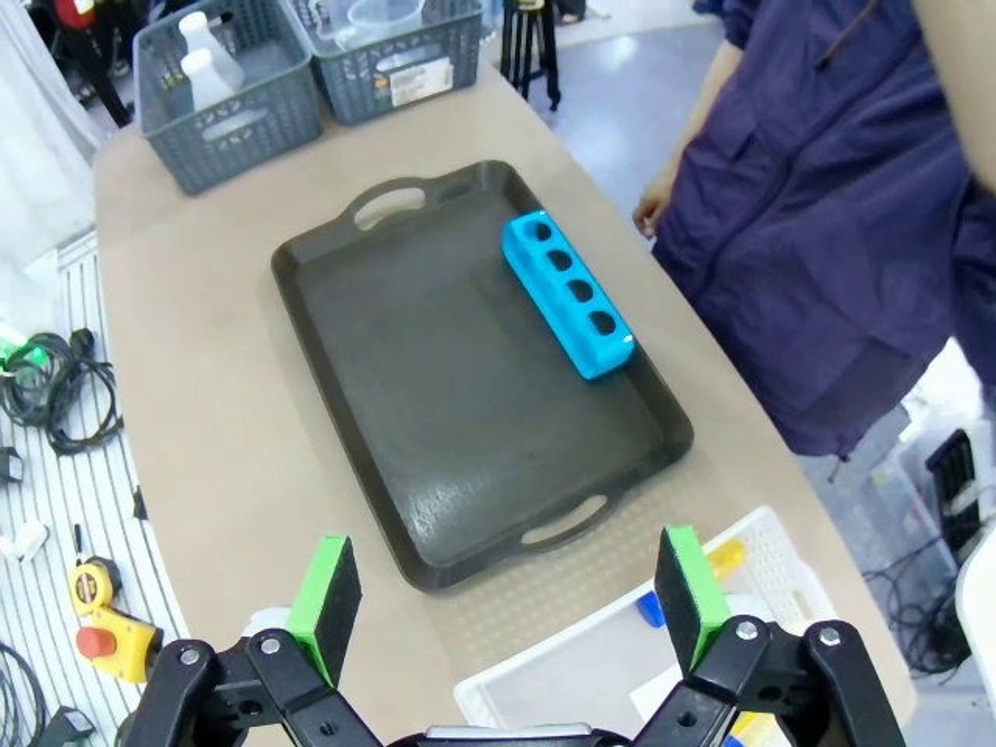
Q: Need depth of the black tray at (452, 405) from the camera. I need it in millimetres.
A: About 523 millimetres
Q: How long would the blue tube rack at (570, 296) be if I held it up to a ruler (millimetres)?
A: About 174 millimetres
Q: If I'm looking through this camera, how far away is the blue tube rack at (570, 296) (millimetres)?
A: About 511 millimetres
